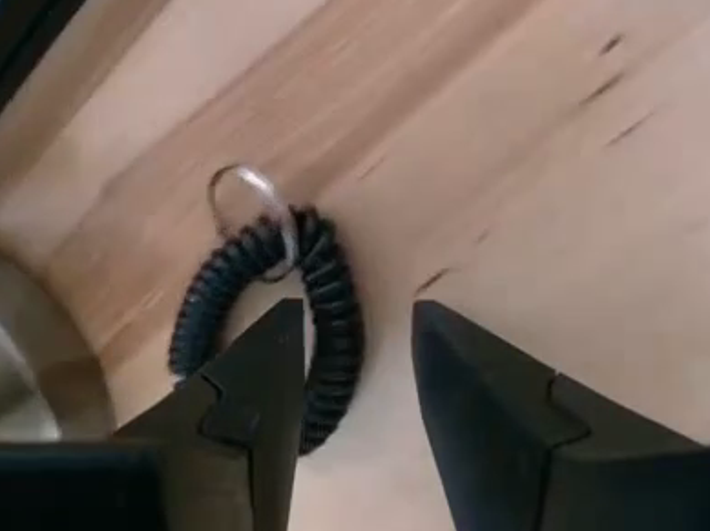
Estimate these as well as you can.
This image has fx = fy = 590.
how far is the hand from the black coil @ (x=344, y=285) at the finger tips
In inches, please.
0.4
